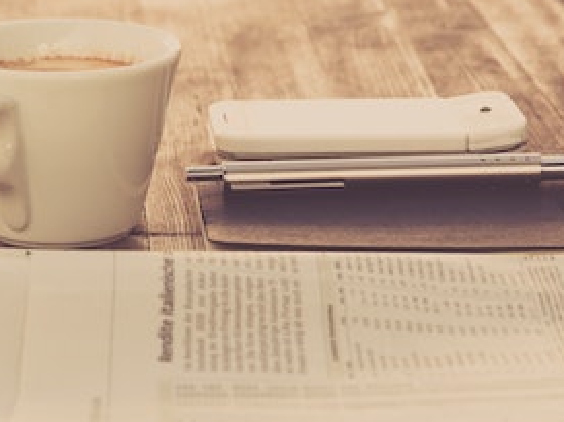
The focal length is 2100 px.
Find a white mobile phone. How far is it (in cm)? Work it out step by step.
Pixel: (365, 124)
Opposite edges: (208, 124), (525, 124)
Size in pixels = 525 − 208 = 317 px
Physical size ≈ 11.6 cm
Distance from the camera = focal length × physical size / size in pixels = 2100 × 11.6 / 317 = 76.8 cm
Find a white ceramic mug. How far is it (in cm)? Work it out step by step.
Pixel: (58, 124)
Opposite edges: (56, 19), (62, 245)
Size in pixels = √((62 − 56)² + (245 − 19)²) = 226 px
Physical size ≈ 7.6 cm
Distance from the camera = focal length × physical size / size in pixels = 2100 × 7.6 / 226 = 70.6 cm
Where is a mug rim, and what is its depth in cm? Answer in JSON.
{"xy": [60, 21], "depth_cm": 74.1}
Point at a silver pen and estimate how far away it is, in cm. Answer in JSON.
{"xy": [388, 169], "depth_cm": 73.7}
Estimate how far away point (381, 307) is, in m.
0.632
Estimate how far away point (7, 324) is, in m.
0.615
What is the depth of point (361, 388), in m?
0.594
